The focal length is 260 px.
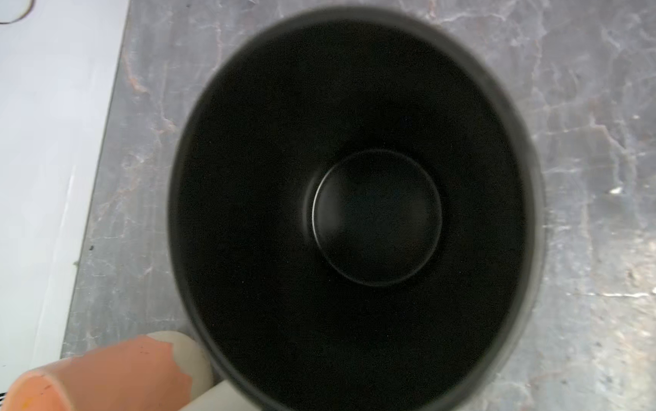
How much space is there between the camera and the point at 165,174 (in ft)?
0.84

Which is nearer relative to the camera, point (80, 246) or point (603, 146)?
point (603, 146)

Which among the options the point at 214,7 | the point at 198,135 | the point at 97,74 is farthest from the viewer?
the point at 97,74

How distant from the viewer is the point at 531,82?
0.16 metres

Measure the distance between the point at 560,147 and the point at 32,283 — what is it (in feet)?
1.66

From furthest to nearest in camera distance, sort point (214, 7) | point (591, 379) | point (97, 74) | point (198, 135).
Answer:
point (97, 74)
point (214, 7)
point (591, 379)
point (198, 135)

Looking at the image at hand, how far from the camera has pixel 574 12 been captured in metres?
0.15

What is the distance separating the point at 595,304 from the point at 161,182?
1.108 ft

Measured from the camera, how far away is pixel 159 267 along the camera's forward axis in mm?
243

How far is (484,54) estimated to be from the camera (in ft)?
0.55

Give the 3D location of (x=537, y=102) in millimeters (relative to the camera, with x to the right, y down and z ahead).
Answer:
(124, -57, 156)

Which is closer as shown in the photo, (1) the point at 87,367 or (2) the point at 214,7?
(1) the point at 87,367

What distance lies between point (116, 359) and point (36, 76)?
0.31 meters

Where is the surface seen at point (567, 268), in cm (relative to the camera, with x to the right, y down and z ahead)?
(13.1, 3.2, 14.1)

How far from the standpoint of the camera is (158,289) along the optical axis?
0.24 meters

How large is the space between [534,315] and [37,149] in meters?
0.47

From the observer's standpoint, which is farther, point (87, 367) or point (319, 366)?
point (87, 367)

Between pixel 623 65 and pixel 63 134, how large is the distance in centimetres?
49.4

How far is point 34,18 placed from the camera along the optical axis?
268 millimetres

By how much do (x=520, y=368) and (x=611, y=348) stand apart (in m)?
0.04

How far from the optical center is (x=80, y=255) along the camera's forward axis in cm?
29.0

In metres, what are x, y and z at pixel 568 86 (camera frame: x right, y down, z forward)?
(0.138, -0.064, 0.152)

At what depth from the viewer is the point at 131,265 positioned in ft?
0.84
